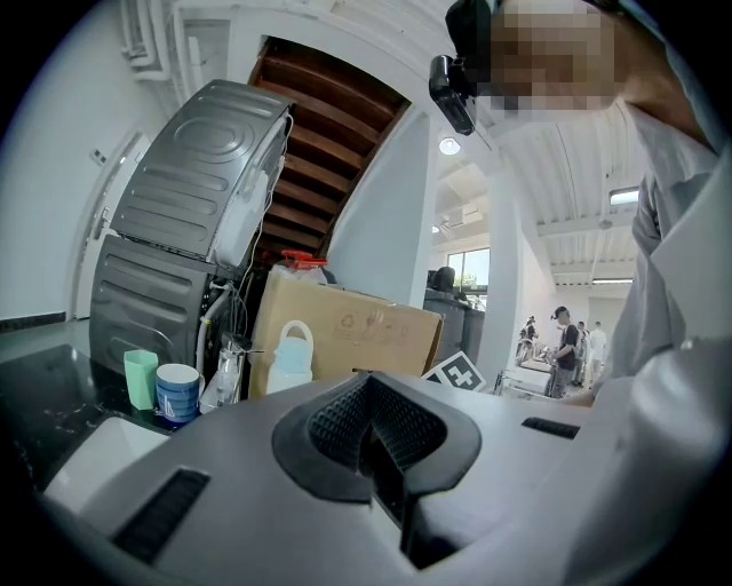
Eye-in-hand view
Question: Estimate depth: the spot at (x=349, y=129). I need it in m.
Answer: It's roughly 1.166 m from the lens.

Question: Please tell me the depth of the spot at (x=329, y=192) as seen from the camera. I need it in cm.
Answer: Roughly 169.8 cm from the viewpoint.

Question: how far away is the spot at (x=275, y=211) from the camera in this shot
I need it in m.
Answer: That's 1.709 m.

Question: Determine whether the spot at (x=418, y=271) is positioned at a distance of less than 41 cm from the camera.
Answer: No.

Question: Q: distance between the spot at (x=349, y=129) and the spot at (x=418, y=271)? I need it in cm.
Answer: Roughly 139.3 cm.

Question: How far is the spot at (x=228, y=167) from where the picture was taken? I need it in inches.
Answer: About 17.5 in from the camera.

